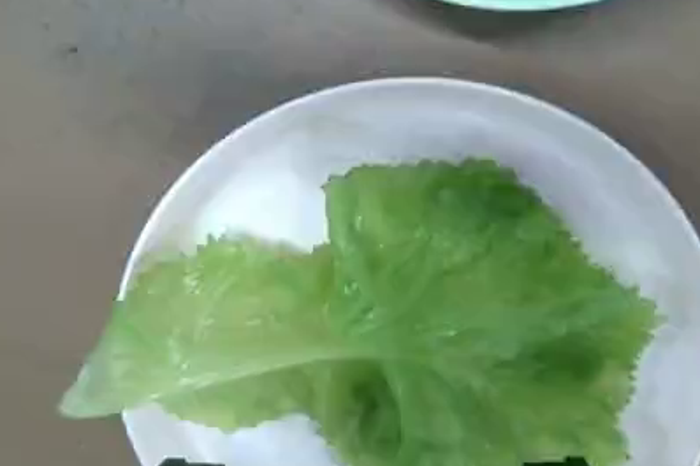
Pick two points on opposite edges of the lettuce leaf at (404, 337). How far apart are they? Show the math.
True size ~ 13.9 cm
Endpoints: (195, 254), (617, 423)
Apparent size = sqrt((617 - 195)**2 + (423 - 254)**2) = 455 px
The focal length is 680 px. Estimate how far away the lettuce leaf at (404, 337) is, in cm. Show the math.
Depth = focal length * true size / apparent size = 680 * 13.9 / 455 = 20.8 cm
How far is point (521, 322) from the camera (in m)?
0.202
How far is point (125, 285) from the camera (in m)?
0.193
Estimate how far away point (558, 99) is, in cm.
19.6
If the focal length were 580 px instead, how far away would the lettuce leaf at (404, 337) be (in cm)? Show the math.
Depth = focal length * true size / apparent size = 580 * 13.9 / 455 = 17.7 cm
